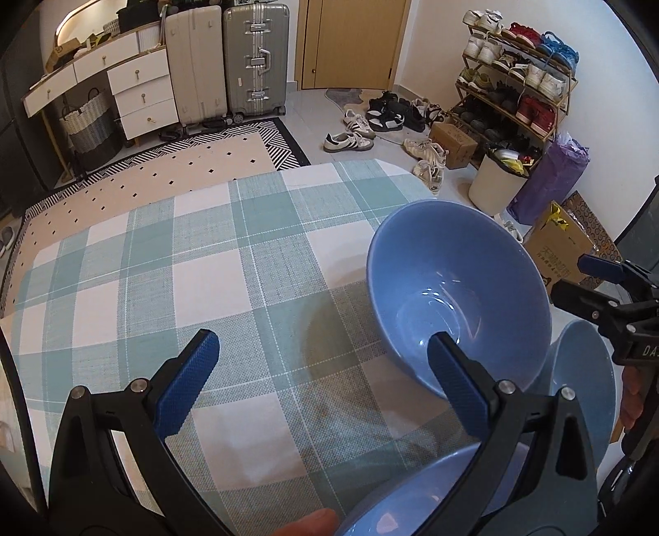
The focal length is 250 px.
Q: Distance, the teal-and-white checked tablecloth at (198, 264) to the spot at (168, 322)?
A: 8.3 cm.
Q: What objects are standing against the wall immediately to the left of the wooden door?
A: They are two upright suitcases.
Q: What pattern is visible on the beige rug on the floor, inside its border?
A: The beige area of the rug is marked with small brown dots.
Q: how far away is the spot at (168, 322) from the camera in this shot
A: 24.3 cm.
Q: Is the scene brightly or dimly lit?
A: The scene is brightly lit.
Q: Checking: how far is the teal-and-white checked tablecloth at (198, 264) from my camera right now?
A: 29.0 cm.
